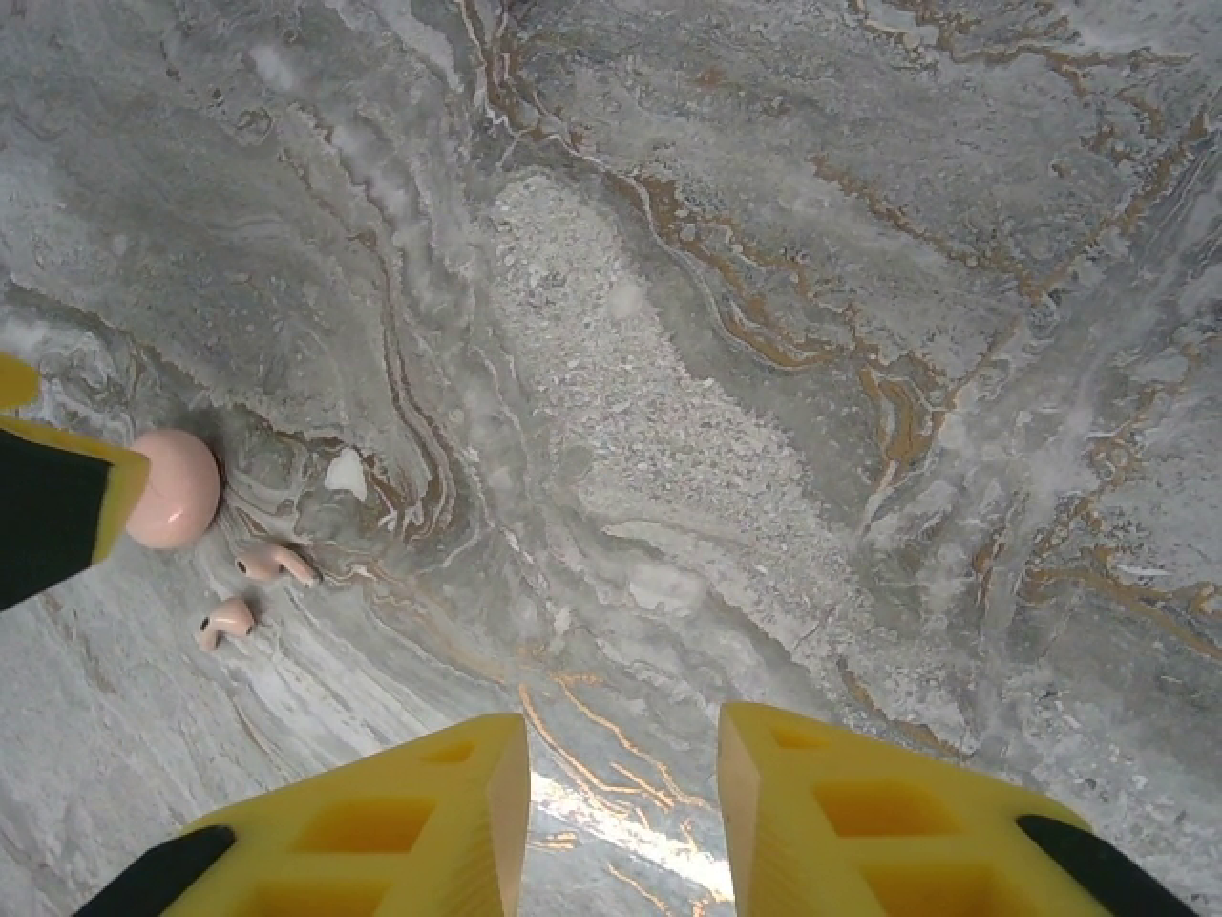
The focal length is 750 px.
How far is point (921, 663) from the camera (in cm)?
20.1
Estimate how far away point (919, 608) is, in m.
0.201
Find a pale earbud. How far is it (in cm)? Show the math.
Location: (231, 619)
Opposite edges: (198, 637), (249, 612)
Apparent size = sqrt((249 - 198)^2 + (637 - 612)^2) = 57 px
Physical size: about 2.3 cm
Distance = focal length * physical size / apparent size = 750 * 2.3 / 57 = 30.3 cm
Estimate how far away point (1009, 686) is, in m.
0.192
